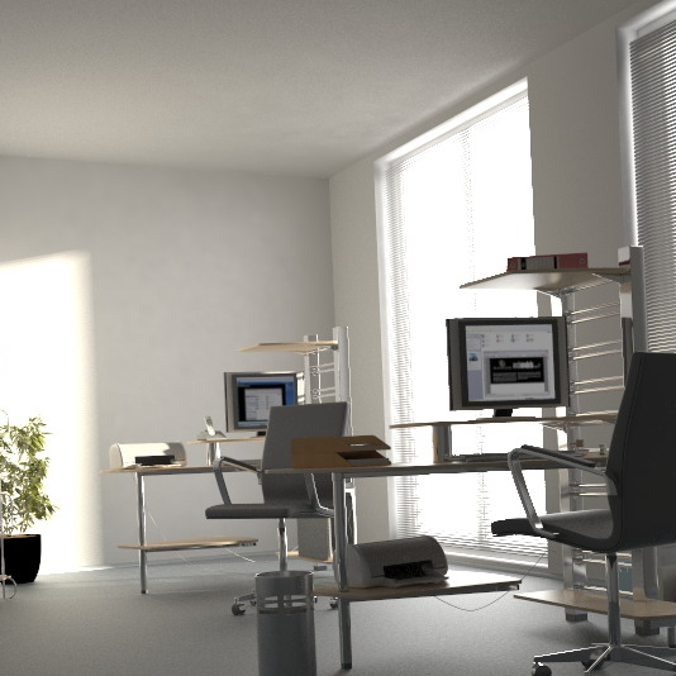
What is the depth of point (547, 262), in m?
4.616
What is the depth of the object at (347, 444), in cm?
426.5
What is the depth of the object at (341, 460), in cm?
426.5
